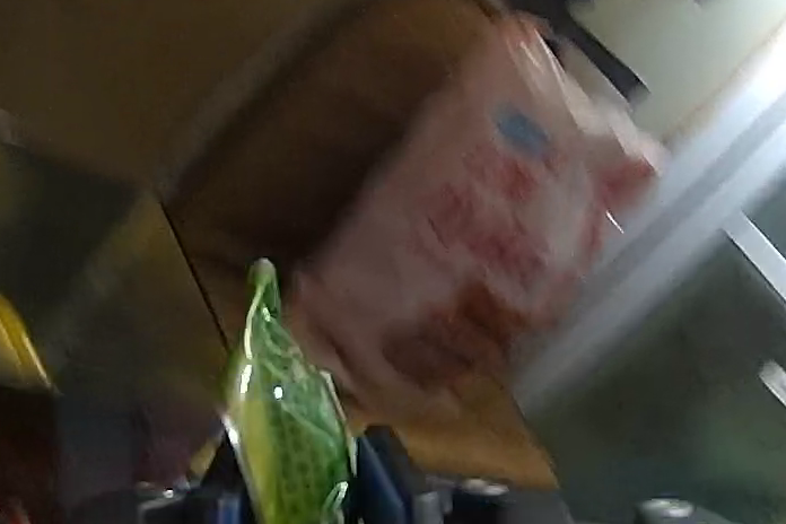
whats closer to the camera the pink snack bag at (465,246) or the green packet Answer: green packet
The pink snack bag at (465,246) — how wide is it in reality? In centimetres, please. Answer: 22.4
